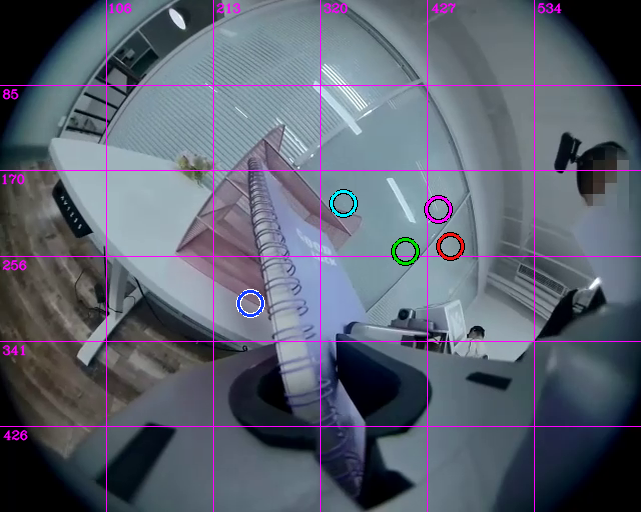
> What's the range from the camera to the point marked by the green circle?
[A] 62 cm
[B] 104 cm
[B] 104 cm
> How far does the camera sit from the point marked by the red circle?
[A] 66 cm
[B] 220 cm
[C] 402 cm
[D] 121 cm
[D] 121 cm
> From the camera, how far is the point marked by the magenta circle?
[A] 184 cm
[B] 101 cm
[B] 101 cm
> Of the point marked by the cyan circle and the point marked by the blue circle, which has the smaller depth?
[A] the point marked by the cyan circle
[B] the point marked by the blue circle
[B] the point marked by the blue circle
